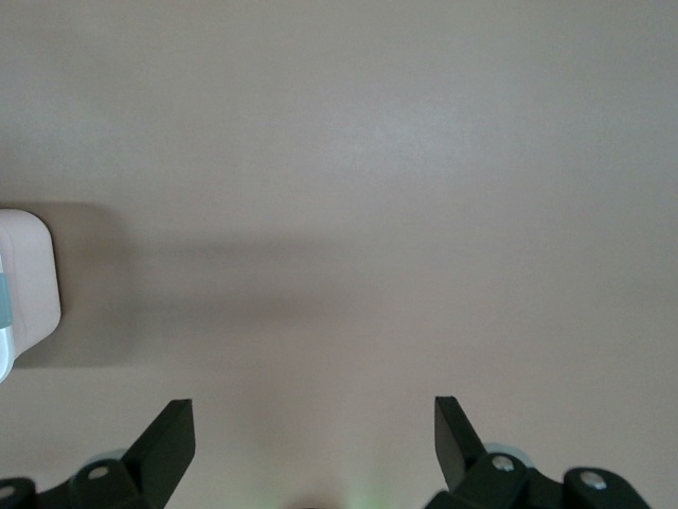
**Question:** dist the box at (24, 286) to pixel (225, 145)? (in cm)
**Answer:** approx. 31.9 cm

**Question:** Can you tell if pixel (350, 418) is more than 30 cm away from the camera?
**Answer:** yes

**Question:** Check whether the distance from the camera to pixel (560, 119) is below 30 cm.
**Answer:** no

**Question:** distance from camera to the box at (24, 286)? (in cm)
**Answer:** approx. 52.6 cm

